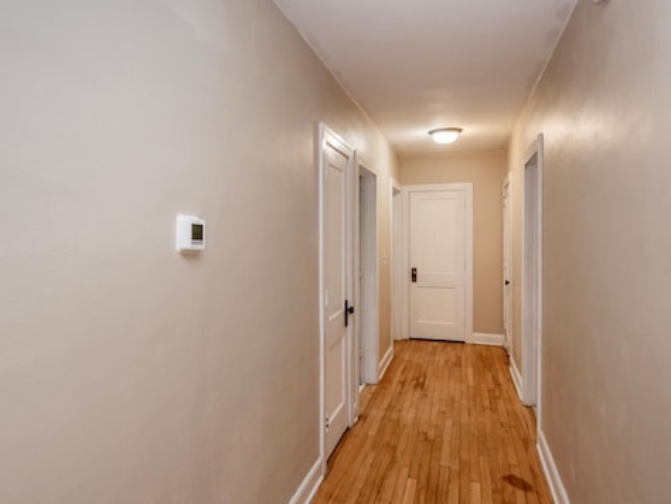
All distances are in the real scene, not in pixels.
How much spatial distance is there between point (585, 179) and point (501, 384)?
298cm

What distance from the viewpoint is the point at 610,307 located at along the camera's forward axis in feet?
5.79

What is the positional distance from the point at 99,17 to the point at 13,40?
0.27m

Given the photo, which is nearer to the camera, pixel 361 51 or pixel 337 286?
pixel 361 51

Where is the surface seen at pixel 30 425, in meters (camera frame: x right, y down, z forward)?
(-0.60, 0.34, 0.90)

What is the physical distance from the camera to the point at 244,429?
1.83m

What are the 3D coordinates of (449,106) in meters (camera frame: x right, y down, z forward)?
(0.89, -1.15, 3.92)

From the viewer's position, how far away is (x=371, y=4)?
7.14ft

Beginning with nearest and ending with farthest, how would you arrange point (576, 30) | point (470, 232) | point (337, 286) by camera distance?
point (576, 30)
point (337, 286)
point (470, 232)

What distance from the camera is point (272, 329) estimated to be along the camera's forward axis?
210 cm

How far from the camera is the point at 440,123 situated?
4510mm

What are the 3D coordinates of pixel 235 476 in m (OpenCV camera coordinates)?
(-0.37, 0.83, 1.76)

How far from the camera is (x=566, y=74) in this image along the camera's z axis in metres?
2.49

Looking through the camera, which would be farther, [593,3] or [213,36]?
[593,3]

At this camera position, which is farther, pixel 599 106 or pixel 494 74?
pixel 494 74

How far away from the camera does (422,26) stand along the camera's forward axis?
94.6 inches

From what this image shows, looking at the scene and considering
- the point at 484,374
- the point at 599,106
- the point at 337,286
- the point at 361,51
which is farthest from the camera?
the point at 484,374

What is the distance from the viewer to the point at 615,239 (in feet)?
5.61

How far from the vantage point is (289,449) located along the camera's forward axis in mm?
2312

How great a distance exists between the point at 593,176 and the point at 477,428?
224 cm

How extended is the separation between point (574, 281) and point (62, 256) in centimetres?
212

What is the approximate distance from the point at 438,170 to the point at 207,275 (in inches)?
207

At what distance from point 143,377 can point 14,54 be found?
80 cm
